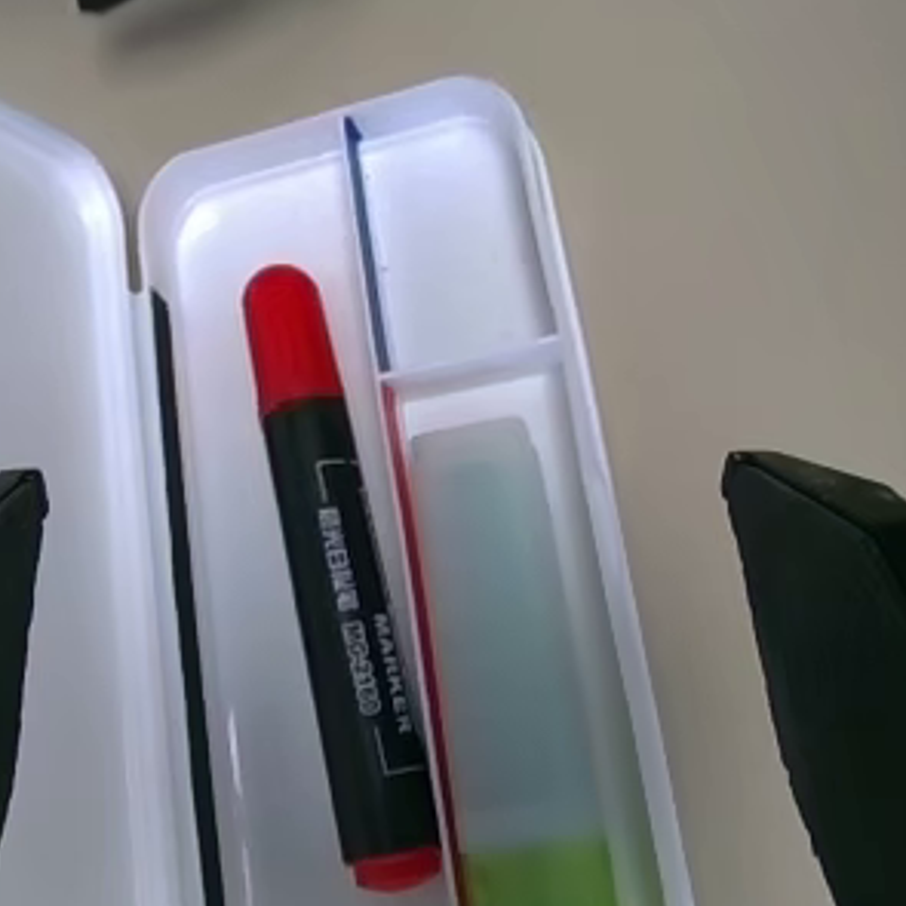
Depth estimate for the red-and-black marker, please.
Answer: 0.223 m
width of the red-and-black marker?
Answer: 0.016 m
Next: overall length of the red-and-black marker.
Answer: 0.125 m
